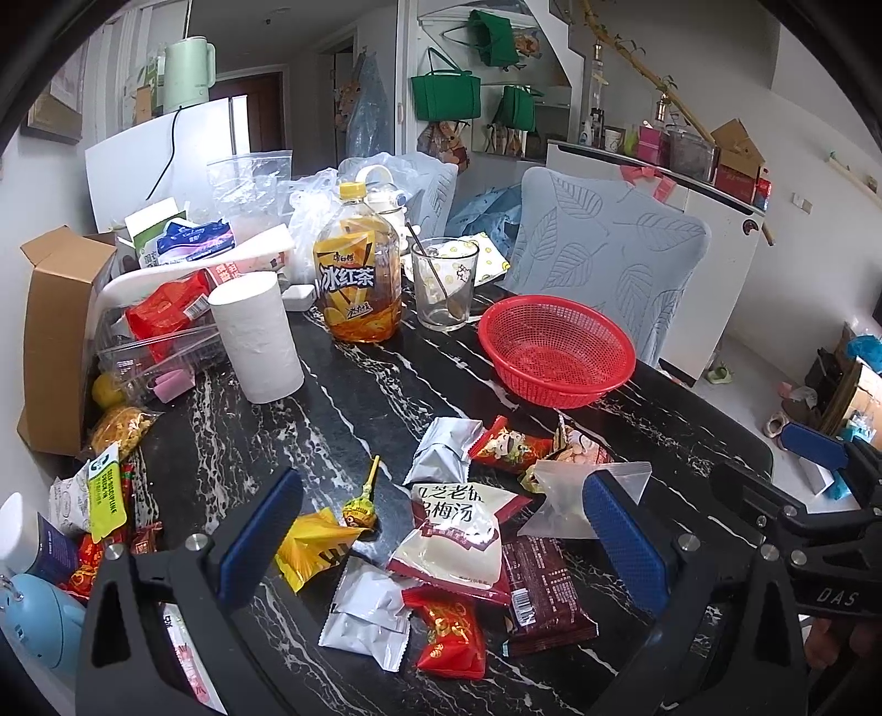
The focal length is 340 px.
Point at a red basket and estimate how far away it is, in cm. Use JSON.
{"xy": [555, 351], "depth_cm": 42.3}
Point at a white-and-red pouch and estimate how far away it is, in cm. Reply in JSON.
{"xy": [455, 545], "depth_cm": 18.7}
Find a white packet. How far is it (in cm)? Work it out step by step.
Location: (442, 458)
Edge pixels: (419, 445), (470, 461)
Span in the image = √((470 − 419)² + (461 − 445)²) = 53 px
Real span ≈ 4.5 cm
Depth = focal length × real span / span in the image = 340 × 4.5 / 53 = 28.9 cm
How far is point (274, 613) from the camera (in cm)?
17.9
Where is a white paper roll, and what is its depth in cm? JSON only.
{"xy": [249, 314], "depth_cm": 27.6}
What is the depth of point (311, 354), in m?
0.411
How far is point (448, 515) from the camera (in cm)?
20.1
